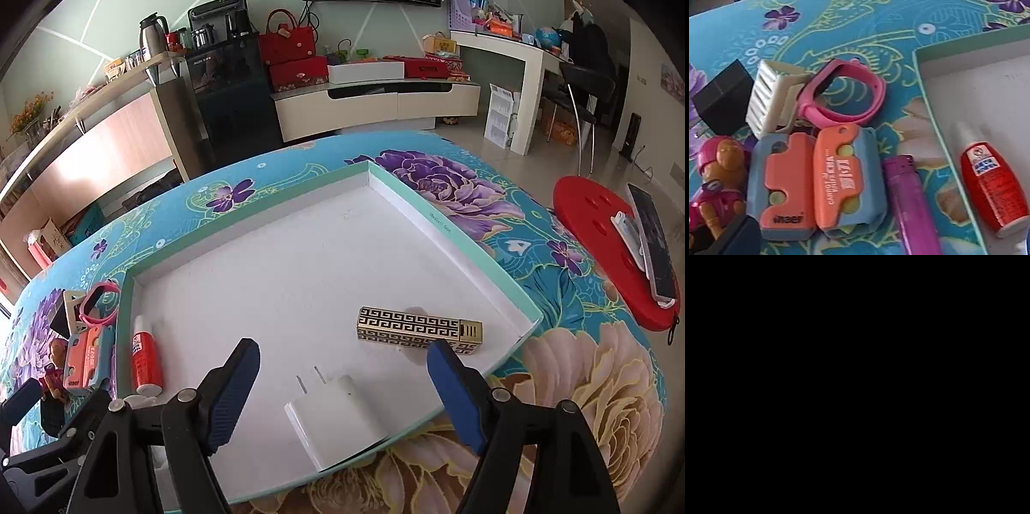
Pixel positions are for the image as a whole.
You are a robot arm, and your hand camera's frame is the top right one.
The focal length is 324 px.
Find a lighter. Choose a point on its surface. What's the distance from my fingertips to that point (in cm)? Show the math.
Where the fingertips would meet: pixel (891, 207), depth ~ 13.1 cm
Lighter: pixel (918, 220), depth ~ 17.1 cm
Forward = object depth - fingertip depth = 17.1 - 13.1 = 4.0 cm
Right of the fingertips ~ 1.5 cm
Down from the fingertips ~ 1.8 cm
Total distance = sqrt(forward**2 + right**2 + down**2) = sqrt(4.0**2 + 1.5**2 + 1.8**2) = 4.6 cm
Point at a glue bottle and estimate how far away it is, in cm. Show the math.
Location: (993, 181)
Edges: (965, 187), (1009, 165)
Apparent span = sqrt((1009 - 965)**2 + (187 - 165)**2) = 49 px
Actual span ~ 2.7 cm
Distance = focal length * actual span / apparent span = 324 * 2.7 / 49 = 17.9 cm
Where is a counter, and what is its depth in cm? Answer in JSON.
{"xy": [833, 4], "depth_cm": 32.1}
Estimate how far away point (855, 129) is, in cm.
20.4
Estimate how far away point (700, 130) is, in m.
0.242
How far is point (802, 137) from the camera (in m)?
0.207
